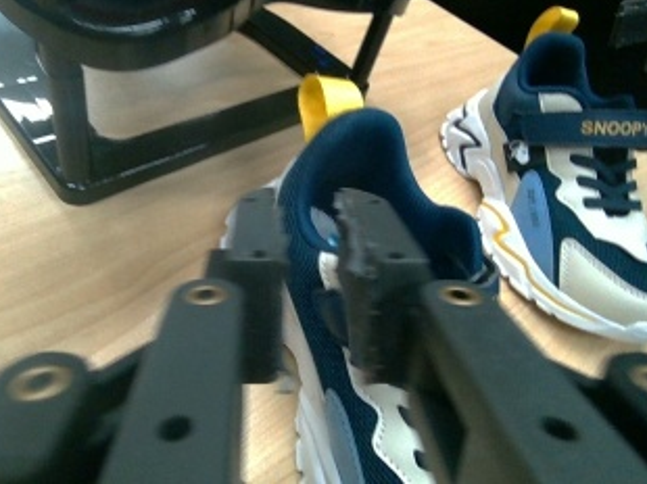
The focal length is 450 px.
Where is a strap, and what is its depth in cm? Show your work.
Pixel: (593, 128)
Edge pixels: (589, 111), (589, 144)
Apparent size = 144 − 111 = 33 px
Real size ≈ 1.9 cm
Distance from the camera = focal length × real size ÷ apparent size = 450 × 1.9 ÷ 33 = 25.9 cm
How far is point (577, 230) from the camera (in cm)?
26.2
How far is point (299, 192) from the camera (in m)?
0.18
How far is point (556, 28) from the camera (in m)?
0.31
